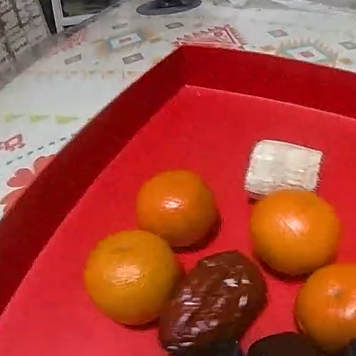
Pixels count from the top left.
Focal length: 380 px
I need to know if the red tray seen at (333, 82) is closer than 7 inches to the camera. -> no
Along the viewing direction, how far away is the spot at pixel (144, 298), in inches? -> 4.9
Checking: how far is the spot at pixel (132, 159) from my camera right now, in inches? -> 8.5
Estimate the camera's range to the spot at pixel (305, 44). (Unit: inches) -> 13.0
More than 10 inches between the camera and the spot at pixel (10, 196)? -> no
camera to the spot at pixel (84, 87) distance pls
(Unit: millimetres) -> 305
